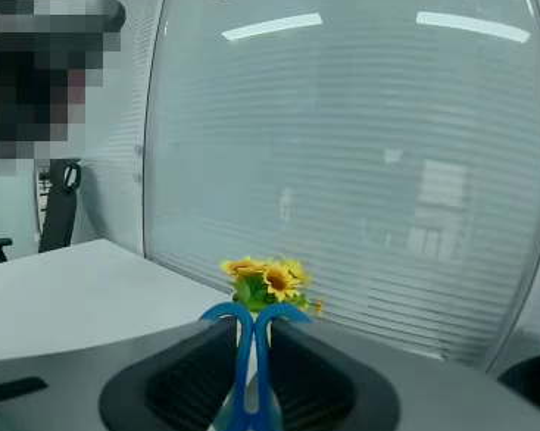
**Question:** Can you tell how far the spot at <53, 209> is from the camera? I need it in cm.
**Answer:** 77 centimetres

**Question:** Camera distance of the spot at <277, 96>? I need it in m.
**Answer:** 0.46 metres

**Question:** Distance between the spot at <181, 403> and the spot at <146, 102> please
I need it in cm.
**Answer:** 80 centimetres

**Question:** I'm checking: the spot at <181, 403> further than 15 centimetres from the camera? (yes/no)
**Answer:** no

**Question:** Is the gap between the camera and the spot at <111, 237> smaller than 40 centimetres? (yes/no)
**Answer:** no

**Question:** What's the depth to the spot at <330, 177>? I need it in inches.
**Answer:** 18 inches

